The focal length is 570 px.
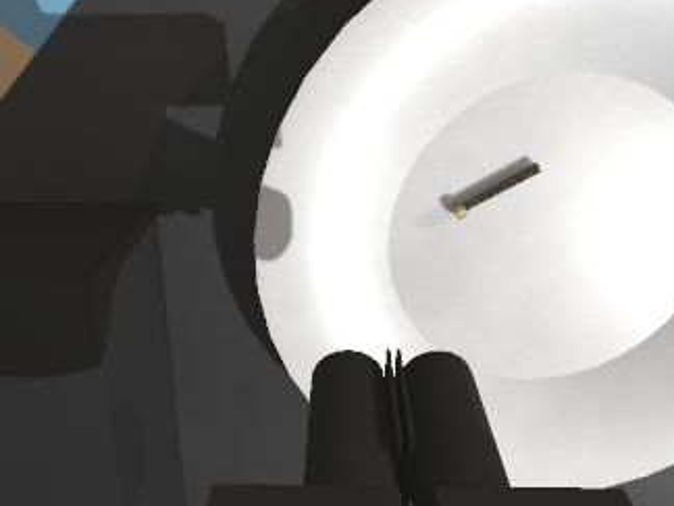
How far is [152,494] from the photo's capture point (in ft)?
0.51

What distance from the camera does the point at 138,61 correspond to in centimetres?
14.0

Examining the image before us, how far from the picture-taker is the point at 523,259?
0.16m

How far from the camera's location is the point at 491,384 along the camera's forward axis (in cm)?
17.3

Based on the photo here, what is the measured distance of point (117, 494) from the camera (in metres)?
0.13

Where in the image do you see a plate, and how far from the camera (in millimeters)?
(633, 205), 152 millimeters

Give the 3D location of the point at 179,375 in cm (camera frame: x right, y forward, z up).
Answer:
(-4.8, 17.6, -3.8)

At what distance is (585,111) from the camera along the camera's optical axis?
0.467 ft

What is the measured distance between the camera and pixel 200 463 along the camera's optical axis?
7.46 inches

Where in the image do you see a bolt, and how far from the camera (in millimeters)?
[496,190], 147 millimeters

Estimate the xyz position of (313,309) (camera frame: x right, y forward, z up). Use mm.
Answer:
(-6, 153, -15)

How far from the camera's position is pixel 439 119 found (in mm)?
141
